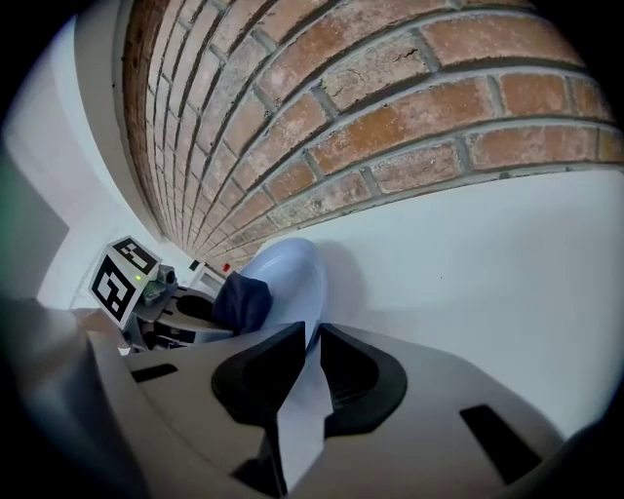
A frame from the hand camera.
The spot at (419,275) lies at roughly 117 millimeters from the camera.
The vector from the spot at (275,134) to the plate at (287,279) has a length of 211 millimeters.
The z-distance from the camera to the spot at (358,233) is 204 millimeters.
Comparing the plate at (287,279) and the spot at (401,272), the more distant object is the plate at (287,279).
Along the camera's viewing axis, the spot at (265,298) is 191 millimeters out.
